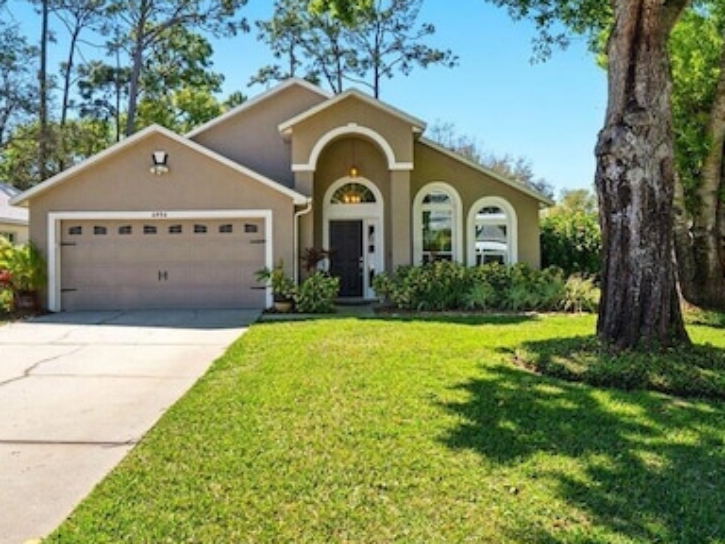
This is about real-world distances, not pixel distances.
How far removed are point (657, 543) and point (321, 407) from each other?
3.13m

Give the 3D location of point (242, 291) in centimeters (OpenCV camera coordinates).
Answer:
(-286, 46, 1468)

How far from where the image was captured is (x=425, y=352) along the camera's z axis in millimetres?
8558

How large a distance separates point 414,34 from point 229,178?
1974 centimetres

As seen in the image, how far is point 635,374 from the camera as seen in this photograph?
6.66m

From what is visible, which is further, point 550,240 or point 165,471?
point 550,240

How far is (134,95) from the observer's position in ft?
99.3

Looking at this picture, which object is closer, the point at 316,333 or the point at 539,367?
the point at 539,367

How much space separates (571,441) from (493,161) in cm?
3926

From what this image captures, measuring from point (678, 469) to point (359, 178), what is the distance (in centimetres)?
1306

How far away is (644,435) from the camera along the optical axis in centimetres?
498

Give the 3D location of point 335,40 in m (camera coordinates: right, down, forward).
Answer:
(-1.41, -11.51, 30.84)

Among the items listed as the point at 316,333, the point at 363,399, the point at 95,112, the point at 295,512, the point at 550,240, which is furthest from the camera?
the point at 95,112

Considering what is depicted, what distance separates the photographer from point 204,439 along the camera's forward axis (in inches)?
192

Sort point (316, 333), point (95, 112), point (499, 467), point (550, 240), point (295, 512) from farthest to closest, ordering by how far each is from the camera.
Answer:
point (95, 112)
point (550, 240)
point (316, 333)
point (499, 467)
point (295, 512)

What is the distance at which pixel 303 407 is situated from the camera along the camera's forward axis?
19.1 ft

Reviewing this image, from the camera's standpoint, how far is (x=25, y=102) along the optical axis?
31770 mm

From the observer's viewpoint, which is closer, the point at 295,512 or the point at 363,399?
the point at 295,512

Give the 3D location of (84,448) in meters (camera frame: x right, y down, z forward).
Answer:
(-2.19, 1.38, 4.81)

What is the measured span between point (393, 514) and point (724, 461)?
7.97 ft

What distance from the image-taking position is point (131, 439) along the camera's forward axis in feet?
16.5

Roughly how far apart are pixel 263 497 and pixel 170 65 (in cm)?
3152

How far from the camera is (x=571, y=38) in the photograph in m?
13.4
